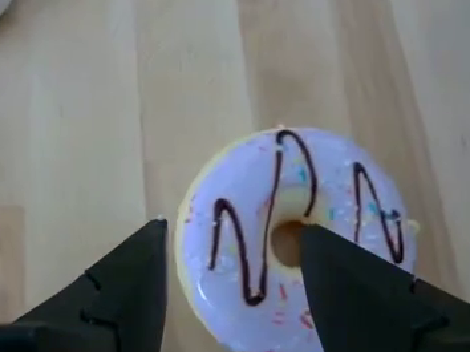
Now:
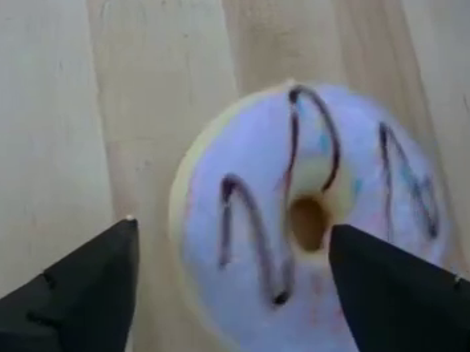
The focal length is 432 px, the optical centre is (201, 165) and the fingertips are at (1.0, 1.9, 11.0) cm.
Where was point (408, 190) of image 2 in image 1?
[376, 221]
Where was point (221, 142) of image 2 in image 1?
[218, 171]
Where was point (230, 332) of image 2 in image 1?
[213, 325]
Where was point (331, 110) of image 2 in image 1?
[311, 150]
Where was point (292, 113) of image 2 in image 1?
[277, 151]
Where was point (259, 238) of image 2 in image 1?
[241, 250]
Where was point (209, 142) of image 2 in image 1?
[209, 171]
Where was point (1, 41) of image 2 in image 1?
[71, 83]
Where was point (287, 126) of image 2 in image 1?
[272, 161]
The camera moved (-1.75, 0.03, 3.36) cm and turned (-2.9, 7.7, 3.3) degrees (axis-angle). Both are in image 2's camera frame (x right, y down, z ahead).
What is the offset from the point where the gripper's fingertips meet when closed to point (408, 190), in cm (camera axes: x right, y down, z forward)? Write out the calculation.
Match in image 1: (376, 221)
Lens distortion: small
Corrected for the turn = (376, 221) rotated by (2.9, -7.7, -3.3) degrees = (313, 189)
Disparity in x = 313 - 408 = -95 px
Pixels from centre = 313 - 201 = 112 px
Depth = (focal length * move right - pixels from centre * move ahead) / disparity = (432 * (-1.75) - 112 * 3.36) / (-95) = (-756 - 376.32) / (-95) = -1132.32 / (-95) = 11.9 cm
Right of the camera = (x - centre x) * depth / focal length = (408 - 201) * 11.9 / 432 = 5.7 cm
Down from the camera = (y - centre y) * depth / focal length = (190 - 165) * 11.9 / 432 = 0.7 cm
Offset = (right, down, depth) - fingertips = (5.7, 0.7, 11.9) - (1.0, 1.9, 11.0) = (4.7, -1.2, 0.9) cm
If I closed now, would that point be between the fingertips? maybe
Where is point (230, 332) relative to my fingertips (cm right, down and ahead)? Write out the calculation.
Match in image 1: (213, 325)
Lens distortion: small
Corrected for the turn = (213, 325) rotated by (2.9, -7.7, -3.3) degrees = (164, 302)
Disparity in x = 164 - 230 = -66 px
Pixels from centre = 164 - 201 = -37 px
Depth = (focal length * move right - pixels from centre * move ahead) / disparity = (432 * (-1.75) - (-37) * 3.36) / (-66) = (-756 - (-124.32)) / (-66) = -631.68 / (-66) = 9.6 cm
Right of the camera = (x - centre x) * depth / focal length = (230 - 201) * 9.6 / 432 = 0.6 cm
Down from the camera = (y - centre y) * depth / focal length = (332 - 165) * 9.6 / 432 = 3.7 cm
Offset = (right, down, depth) - fingertips = (0.6, 3.7, 9.6) - (1.0, 1.9, 11.0) = (-0.4, 1.8, -1.4) cm
If I closed now, would that point be between the fingertips? maybe
